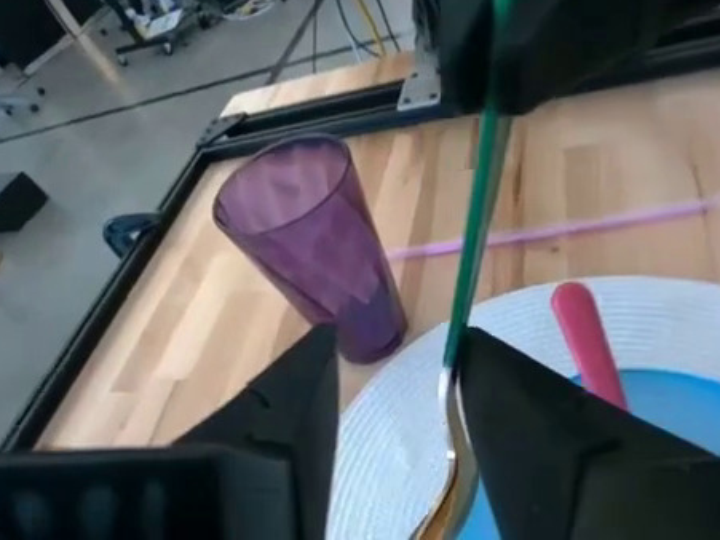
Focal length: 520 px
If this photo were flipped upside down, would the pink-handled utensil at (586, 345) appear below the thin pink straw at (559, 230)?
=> no
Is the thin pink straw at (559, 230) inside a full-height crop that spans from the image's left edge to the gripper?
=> no
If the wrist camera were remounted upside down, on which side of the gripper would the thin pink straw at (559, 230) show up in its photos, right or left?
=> left
